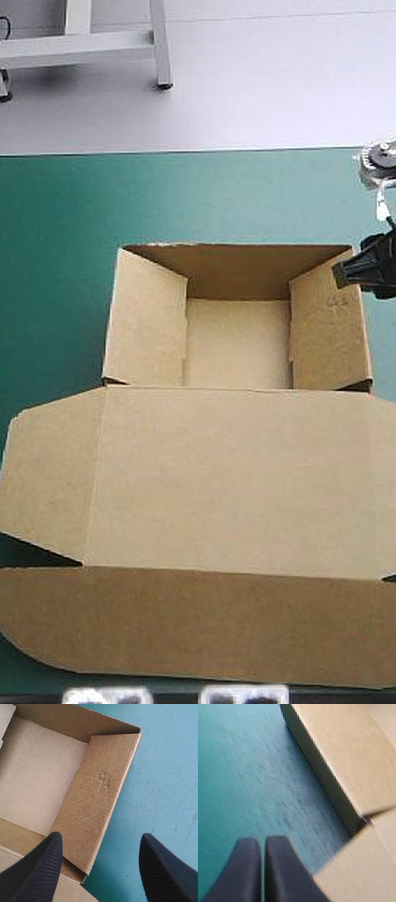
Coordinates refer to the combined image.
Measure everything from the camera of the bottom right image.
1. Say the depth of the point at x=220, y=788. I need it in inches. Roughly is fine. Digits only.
19
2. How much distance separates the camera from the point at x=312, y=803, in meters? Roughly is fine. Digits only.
0.46
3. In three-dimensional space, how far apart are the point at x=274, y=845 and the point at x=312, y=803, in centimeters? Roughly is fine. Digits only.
35
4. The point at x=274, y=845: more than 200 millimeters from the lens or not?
no
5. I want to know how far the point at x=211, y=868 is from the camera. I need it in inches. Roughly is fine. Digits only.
18
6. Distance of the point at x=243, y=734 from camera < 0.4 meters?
no
